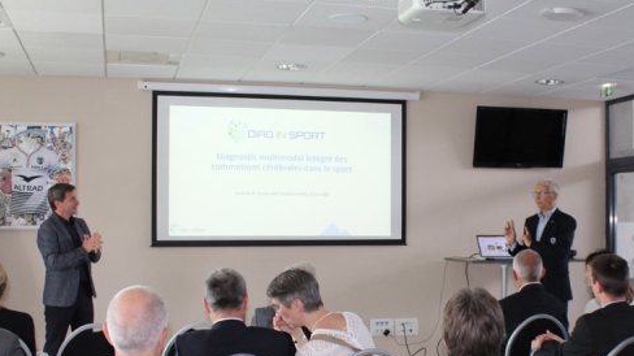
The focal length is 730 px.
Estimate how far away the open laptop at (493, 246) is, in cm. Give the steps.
Edges: (477, 246), (507, 246)
True size ≈ 31.7 cm
Apparent size = 507 − 477 = 30 px
Distance = focal length × true size / apparent size = 730 × 31.7 / 30 = 771.4 cm
